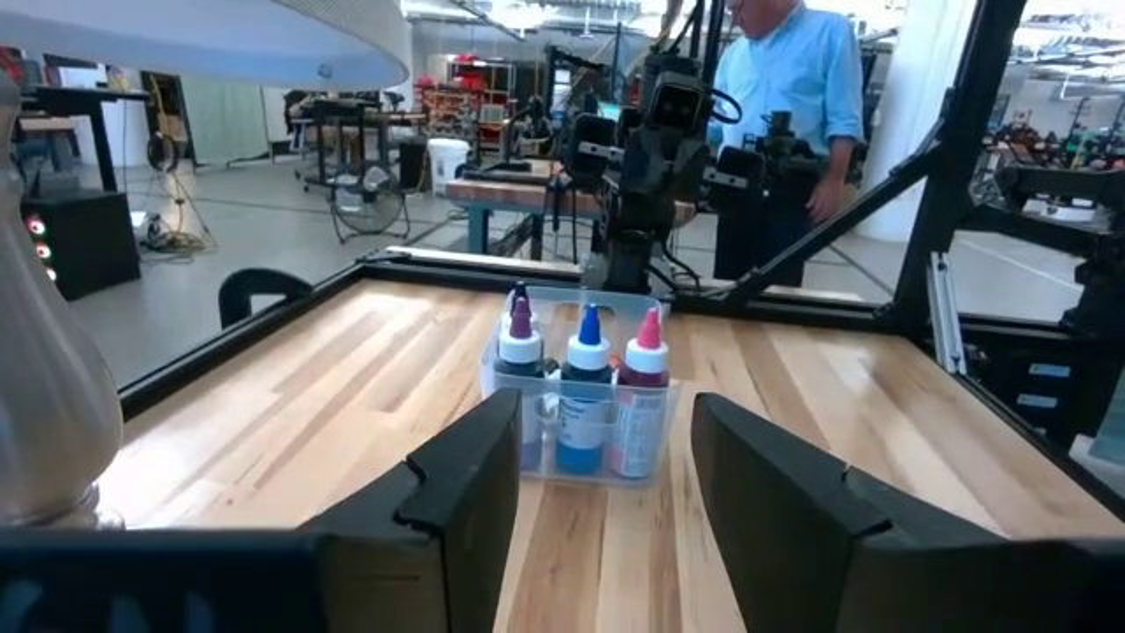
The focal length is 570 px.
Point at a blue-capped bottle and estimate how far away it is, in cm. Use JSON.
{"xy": [587, 371], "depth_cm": 36.2}
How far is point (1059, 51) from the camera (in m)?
3.487
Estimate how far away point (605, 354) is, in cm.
36.6
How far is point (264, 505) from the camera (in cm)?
35.2
